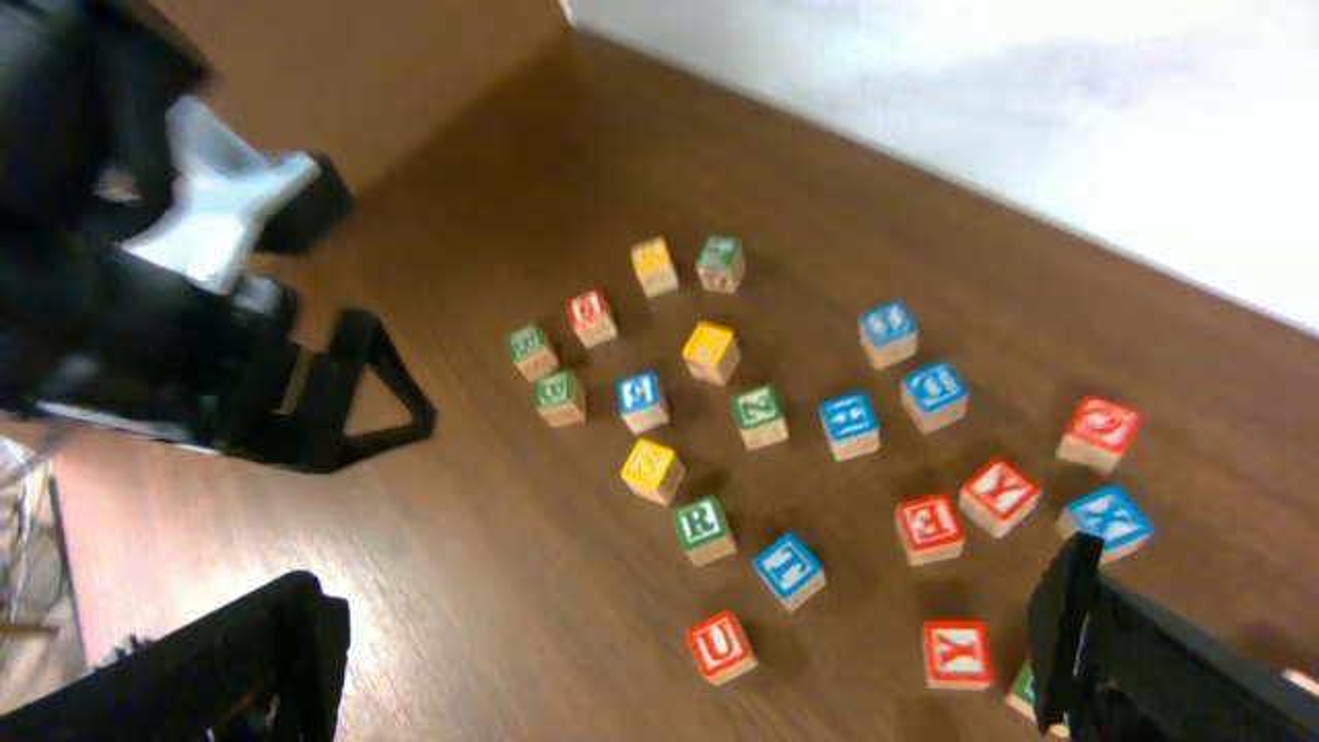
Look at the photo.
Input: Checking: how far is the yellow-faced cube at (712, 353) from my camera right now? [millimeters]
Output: About 500mm
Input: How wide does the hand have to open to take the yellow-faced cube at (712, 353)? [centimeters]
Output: About 4.1cm
